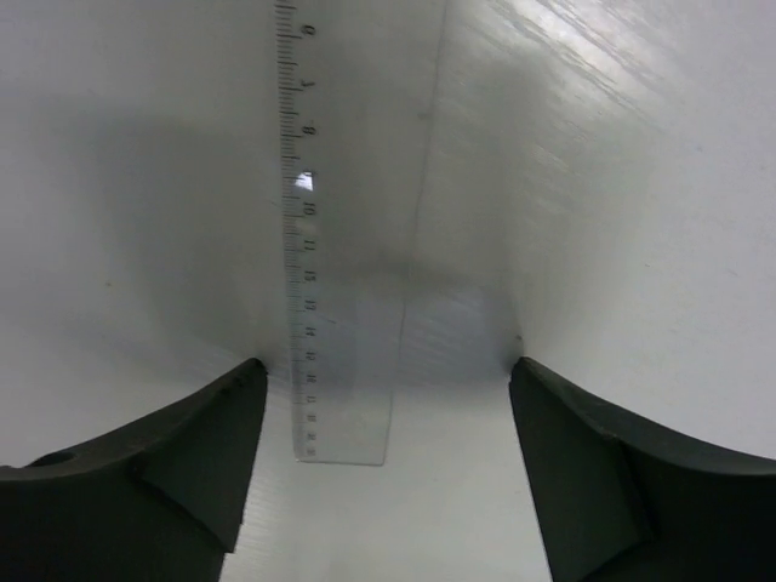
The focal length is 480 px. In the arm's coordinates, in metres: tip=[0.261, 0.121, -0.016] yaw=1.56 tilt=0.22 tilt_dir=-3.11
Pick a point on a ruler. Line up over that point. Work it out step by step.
Ruler: pixel (343, 360)
Going straight down, the gripper lands at: (387, 366)
Error right in the image ≈ -0.014 m
Error up in the image ≈ 0.003 m
Image right, in the arm's axes = (cos(yaw), sin(yaw)) = (cos(1.56), sin(1.56)) = (0.011, 1.000)
Image up, in the arm's axes = (-sin(yaw), cos(yaw)) = (-1.000, 0.011)
Move = error right * image right + error up * image up = -0.014 * (0.011, 1.000) + 0.003 * (-1.000, 0.011) = (-0.003, -0.014) m
New position = tip + move = (0.261, 0.121) + (-0.003, -0.014) = (0.258, 0.107) m
Distance to move = sqrt((-0.003)^2 + (-0.014)^2) = 0.014 m
Lined up already (within 0.02 m)? 0.014 < 0.02, so yes
